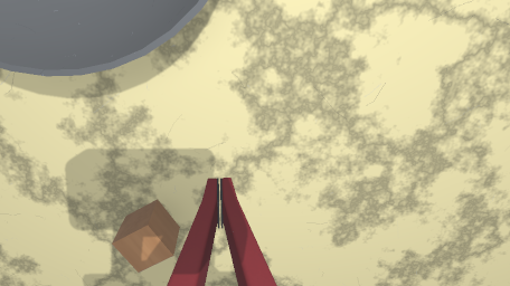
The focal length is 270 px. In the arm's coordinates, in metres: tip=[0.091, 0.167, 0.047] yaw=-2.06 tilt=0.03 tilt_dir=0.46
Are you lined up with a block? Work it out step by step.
Block: at (147, 236)
Going straight down, the gripper lands at: (220, 155)
Offset right in the picture ~ -0.047 m
Offset up in the picture ~ -0.042 m
Picture right, in the arm's axes = (cos(yaw), sin(yaw)) = (cos(-2.06), sin(-2.06)) = (-0.470, -0.883)
Picture up, in the arm's axes = (-sin(yaw), cos(yaw)) = (0.883, -0.470)
Move = offset right * picture right + offset up * picture up = -0.047 * (-0.470, -0.883) + (-0.042) * (0.883, -0.470) = (-0.015, 0.061) m
Goal = tip + move = (0.091, 0.167) + (-0.015, 0.061) = (0.076, 0.228) m
Length of the move = sqrt((-0.015)**2 + 0.061**2) = 0.063 m
Lined up (within 0.02 m)? 0.063 >= 0.02, so no
